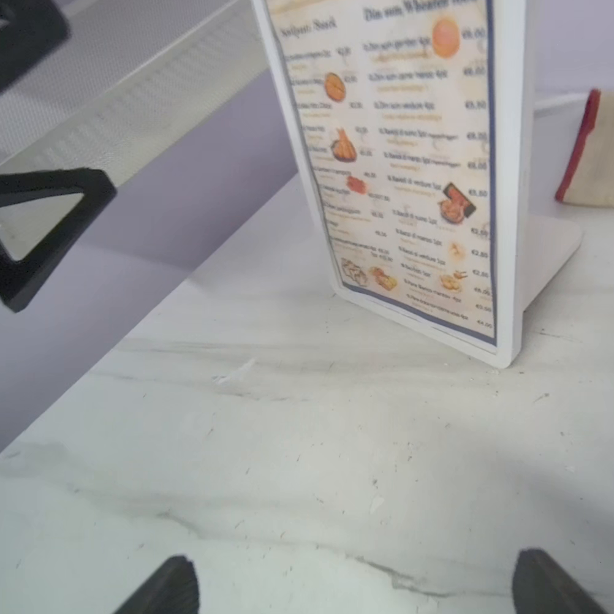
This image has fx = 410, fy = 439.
To be level with the menu at (385, 45), the gripper must still advance 17 cm.
For alignment with the menu at (385, 45), the direction of travel is right.
In the wrist camera frame, the gripper points at the menu at (385, 45) by going up.
